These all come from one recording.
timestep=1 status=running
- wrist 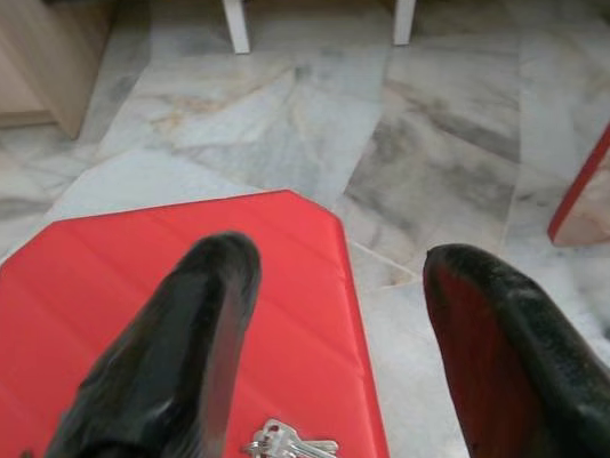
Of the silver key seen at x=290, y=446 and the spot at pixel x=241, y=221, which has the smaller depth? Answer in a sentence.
Of the silver key seen at x=290, y=446 and the spot at pixel x=241, y=221, the lower depth value goes to the silver key seen at x=290, y=446.
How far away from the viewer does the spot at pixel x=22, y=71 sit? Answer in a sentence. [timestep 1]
The camera is separated from the spot at pixel x=22, y=71 by 85.5cm.
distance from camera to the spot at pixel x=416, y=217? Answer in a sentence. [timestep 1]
The depth at the spot at pixel x=416, y=217 is 85.0cm.
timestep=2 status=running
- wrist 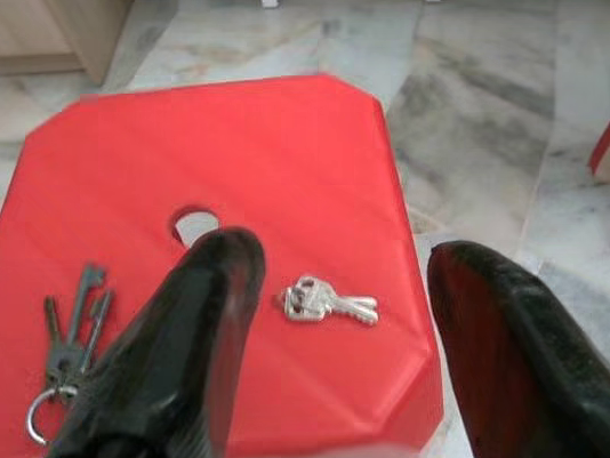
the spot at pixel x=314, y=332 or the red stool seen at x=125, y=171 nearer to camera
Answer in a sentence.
Out of the spot at pixel x=314, y=332 and the red stool seen at x=125, y=171, closest to the camera is the spot at pixel x=314, y=332.
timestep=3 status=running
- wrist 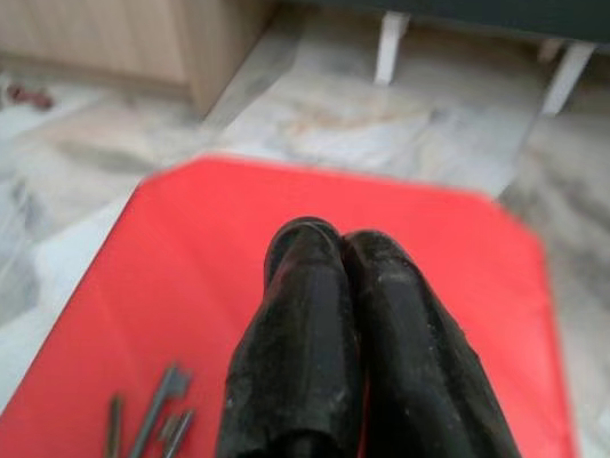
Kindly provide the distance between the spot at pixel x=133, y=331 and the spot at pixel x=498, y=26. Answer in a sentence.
Measured point to point, the spot at pixel x=133, y=331 and the spot at pixel x=498, y=26 are 88.3cm apart.
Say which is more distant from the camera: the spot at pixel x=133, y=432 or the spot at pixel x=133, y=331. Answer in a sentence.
For the spot at pixel x=133, y=432 versus the spot at pixel x=133, y=331, the deeper object is the spot at pixel x=133, y=331.
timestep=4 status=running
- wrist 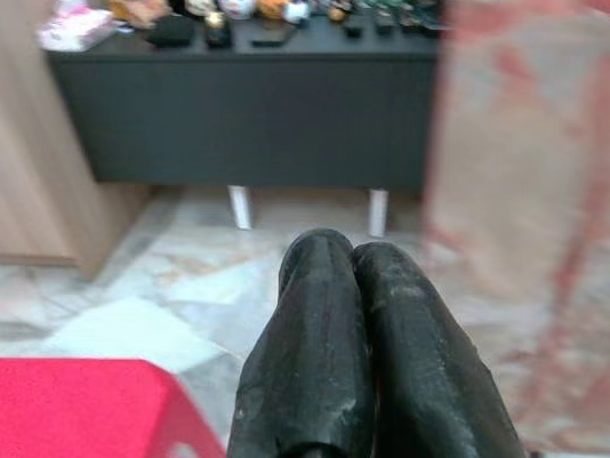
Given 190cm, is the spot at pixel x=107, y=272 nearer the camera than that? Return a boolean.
True
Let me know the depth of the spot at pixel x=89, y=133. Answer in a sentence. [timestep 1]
The distance from the camera to the spot at pixel x=89, y=133 comes out to 101.4cm.
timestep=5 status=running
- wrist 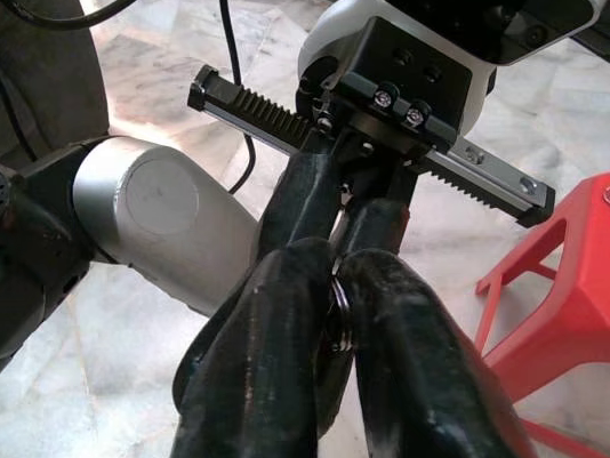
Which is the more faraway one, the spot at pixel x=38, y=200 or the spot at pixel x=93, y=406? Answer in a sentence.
Between the spot at pixel x=93, y=406 and the spot at pixel x=38, y=200, the one that lies farther from the camera is the spot at pixel x=93, y=406.
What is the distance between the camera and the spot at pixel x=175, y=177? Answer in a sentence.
The distance from the camera to the spot at pixel x=175, y=177 is 30.7cm.
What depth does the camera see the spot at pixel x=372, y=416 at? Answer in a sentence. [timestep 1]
The spot at pixel x=372, y=416 lies at roughly 27.2cm from the camera.
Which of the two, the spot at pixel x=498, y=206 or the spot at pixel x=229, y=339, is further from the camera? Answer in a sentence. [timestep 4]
Checking the spot at pixel x=498, y=206 against the spot at pixel x=229, y=339, the farther from the camera turns out to be the spot at pixel x=229, y=339.
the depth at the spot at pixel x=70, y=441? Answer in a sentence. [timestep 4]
The distance from the camera to the spot at pixel x=70, y=441 is 43.4cm.
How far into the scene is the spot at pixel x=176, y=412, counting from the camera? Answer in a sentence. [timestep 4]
The depth at the spot at pixel x=176, y=412 is 47.5cm.
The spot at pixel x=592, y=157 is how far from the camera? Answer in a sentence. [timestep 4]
The camera is separated from the spot at pixel x=592, y=157 by 36.2cm.
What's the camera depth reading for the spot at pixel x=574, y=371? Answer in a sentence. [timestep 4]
The distance from the camera to the spot at pixel x=574, y=371 comes out to 51.0cm.
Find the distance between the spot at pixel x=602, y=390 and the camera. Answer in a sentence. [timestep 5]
The camera sees the spot at pixel x=602, y=390 at a depth of 84.4cm.
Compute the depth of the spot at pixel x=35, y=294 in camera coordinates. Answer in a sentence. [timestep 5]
The spot at pixel x=35, y=294 appears at a camera distance of 25.5cm.
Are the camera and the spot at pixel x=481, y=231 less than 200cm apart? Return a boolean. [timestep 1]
True
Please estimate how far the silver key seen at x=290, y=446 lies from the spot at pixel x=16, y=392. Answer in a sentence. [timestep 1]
The distance from the silver key seen at x=290, y=446 to the spot at pixel x=16, y=392 is 17.9cm.
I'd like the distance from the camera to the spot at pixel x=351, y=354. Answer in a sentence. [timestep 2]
From where the picture was taken, the spot at pixel x=351, y=354 is about 22.4cm away.
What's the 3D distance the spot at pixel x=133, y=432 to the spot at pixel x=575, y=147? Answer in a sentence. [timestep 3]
The spot at pixel x=133, y=432 and the spot at pixel x=575, y=147 sit about 103.9cm from each other.
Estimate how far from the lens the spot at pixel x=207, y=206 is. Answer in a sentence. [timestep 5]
Relative to the camera, the spot at pixel x=207, y=206 sits at a depth of 32.3cm.
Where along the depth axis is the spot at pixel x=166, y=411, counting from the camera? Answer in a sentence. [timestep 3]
The depth of the spot at pixel x=166, y=411 is 20.8cm.
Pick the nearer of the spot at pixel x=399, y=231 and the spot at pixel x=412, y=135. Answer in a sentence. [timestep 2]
When the spot at pixel x=399, y=231 and the spot at pixel x=412, y=135 are compared by distance to the camera, the closer is the spot at pixel x=399, y=231.
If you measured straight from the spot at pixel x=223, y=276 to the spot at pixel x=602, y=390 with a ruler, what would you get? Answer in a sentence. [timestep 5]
From the spot at pixel x=223, y=276 to the spot at pixel x=602, y=390 it is 85.0cm.
